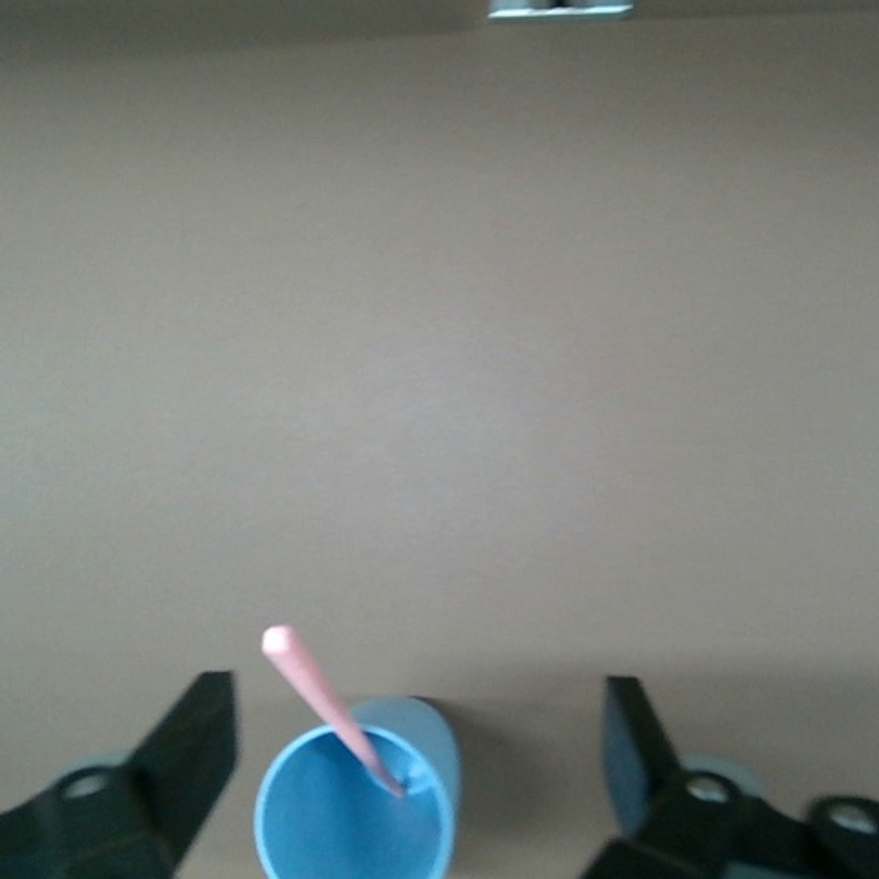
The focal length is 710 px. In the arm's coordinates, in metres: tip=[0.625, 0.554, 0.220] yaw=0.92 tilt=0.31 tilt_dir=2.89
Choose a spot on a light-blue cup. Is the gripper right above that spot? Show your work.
Light-blue cup: at (328, 823)
Going straight down, the gripper lands at: (502, 620)
Error right in the image ≈ -0.077 m
Error up in the image ≈ -0.086 m
Image right, in the arm's axes = (cos(yaw), sin(yaw)) = (cos(0.92), sin(0.92)) = (0.606, 0.796)
Image up, in the arm's axes = (-sin(yaw), cos(yaw)) = (-0.796, 0.606)
Move = error right × image right + error up × image up = -0.077 × (0.606, 0.796) + (-0.086) × (-0.796, 0.606) = (0.022, -0.113) m
New position = tip + move = (0.625, 0.554) + (0.022, -0.113) = (0.647, 0.441) m
Length of the move = √(0.022² + (-0.113)²) = 0.115 m
Lined up (within 0.02 m)? 0.115 ≥ 0.02, so no
